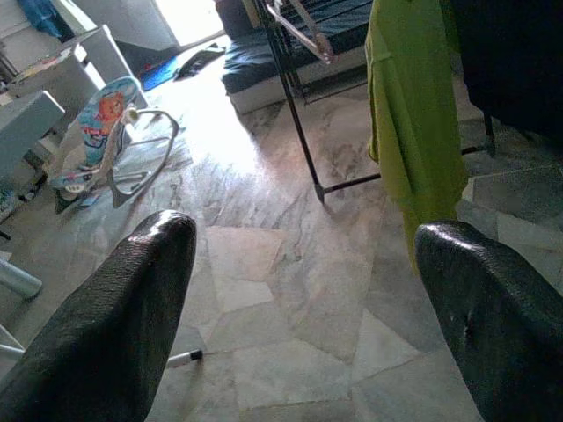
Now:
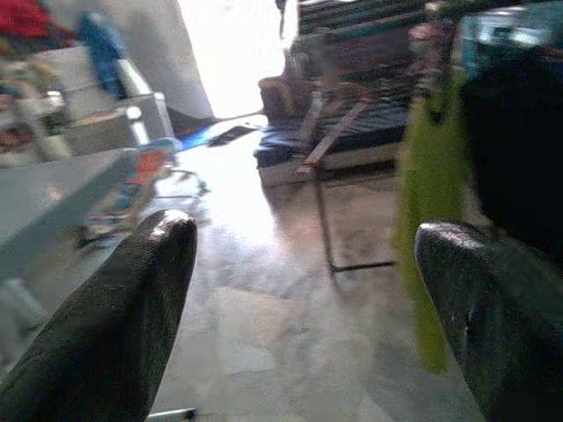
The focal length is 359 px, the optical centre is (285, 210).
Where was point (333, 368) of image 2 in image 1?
[331, 291]
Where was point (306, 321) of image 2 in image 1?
[299, 248]
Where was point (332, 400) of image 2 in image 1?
[332, 322]
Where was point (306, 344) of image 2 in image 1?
[301, 271]
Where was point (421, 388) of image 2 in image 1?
[420, 296]
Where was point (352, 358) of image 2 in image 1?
[349, 278]
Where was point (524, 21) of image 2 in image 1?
out of view
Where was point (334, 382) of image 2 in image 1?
[333, 304]
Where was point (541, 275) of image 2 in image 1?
on the gripper
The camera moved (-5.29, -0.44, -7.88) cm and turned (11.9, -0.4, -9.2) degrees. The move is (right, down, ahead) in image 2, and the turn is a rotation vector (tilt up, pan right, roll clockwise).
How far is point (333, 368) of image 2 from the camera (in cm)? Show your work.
Same point in image 1: (331, 291)
Lens distortion: small
Without the rotation = (331, 291) rotated by (-11.9, 0.4, 9.2) degrees = (316, 382)
Parallax in x = 316 - 333 = -17 px
Pixels from centre = 316 - 285 = 31 px
Depth = (focal length * move right - pixels from centre * move ahead) / parallax = (359 * (-5.29) - 31 * (-7.88)) / (-17) = (-1899.11 - (-244.28)) / (-17) = -1654.83 / (-17) = 97.3 cm
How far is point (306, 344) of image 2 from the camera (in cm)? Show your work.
Same point in image 1: (301, 271)
Lens distortion: small
Without the rotation = (301, 271) rotated by (-11.9, 0.4, 9.2) degrees = (288, 354)
Parallax in x = 288 - 306 = -18 px
Pixels from centre = 288 - 285 = 3 px
Depth = (focal length * move right - pixels from centre * move ahead) / parallax = (359 * (-5.29) - 3 * (-7.88)) / (-18) = (-1899.11 - (-23.64)) / (-18) = -1875.47 / (-18) = 104.2 cm
